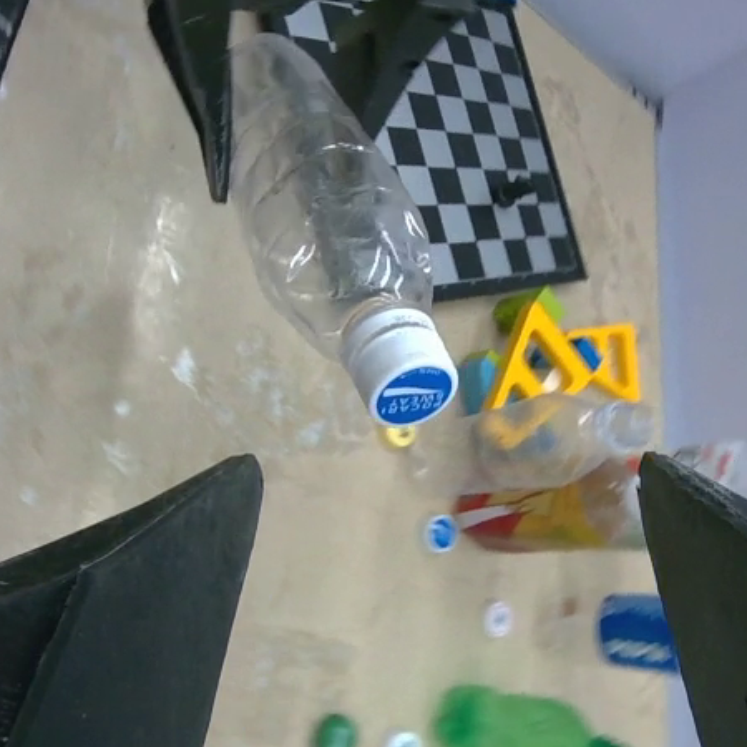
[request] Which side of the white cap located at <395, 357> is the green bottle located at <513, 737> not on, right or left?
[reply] left
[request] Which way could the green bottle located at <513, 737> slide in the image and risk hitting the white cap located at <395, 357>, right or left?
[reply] left
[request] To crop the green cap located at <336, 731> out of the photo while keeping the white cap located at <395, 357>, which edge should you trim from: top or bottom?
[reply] bottom
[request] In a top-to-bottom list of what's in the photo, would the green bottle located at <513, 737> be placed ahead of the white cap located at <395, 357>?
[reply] no
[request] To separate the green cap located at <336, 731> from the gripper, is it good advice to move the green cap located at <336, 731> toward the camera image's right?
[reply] no
